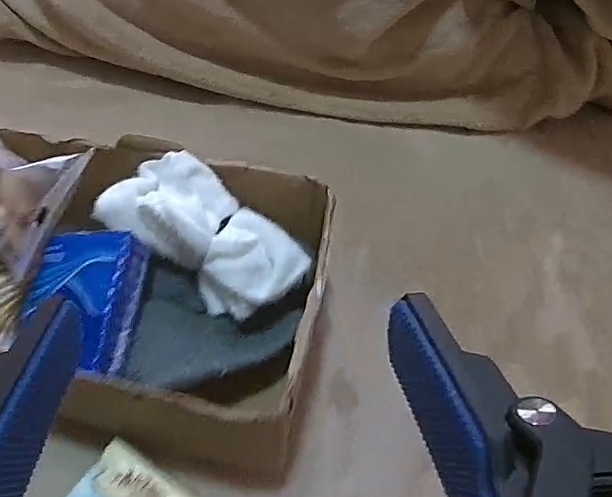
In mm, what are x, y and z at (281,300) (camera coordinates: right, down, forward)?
(-11, 24, 259)

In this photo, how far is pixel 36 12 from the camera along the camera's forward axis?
1.349ft

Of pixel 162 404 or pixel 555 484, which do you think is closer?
pixel 555 484

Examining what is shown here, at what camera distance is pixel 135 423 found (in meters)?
0.204

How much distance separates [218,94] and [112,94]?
89 millimetres

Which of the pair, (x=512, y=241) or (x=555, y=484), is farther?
(x=512, y=241)

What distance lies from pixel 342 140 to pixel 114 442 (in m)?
0.265

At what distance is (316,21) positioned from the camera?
0.366 metres

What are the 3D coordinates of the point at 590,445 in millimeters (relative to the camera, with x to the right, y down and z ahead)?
(45, 33, 75)

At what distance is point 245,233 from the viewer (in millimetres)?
244

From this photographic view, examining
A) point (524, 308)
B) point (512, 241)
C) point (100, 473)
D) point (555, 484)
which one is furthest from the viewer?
point (512, 241)

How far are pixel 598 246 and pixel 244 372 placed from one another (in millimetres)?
241

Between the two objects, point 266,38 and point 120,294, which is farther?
point 266,38

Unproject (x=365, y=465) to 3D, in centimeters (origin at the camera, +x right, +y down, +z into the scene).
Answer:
(2.9, 10.0, 23.7)

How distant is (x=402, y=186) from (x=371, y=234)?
1.98 inches

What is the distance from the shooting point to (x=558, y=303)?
0.299 metres

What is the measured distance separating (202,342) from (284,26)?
0.244 metres

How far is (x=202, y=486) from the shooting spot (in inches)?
8.87

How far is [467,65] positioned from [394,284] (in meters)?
0.192

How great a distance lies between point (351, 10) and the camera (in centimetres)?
35.8

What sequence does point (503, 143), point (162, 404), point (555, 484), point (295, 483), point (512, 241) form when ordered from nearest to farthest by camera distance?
1. point (555, 484)
2. point (162, 404)
3. point (295, 483)
4. point (512, 241)
5. point (503, 143)

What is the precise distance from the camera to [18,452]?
79mm

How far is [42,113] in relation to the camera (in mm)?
396
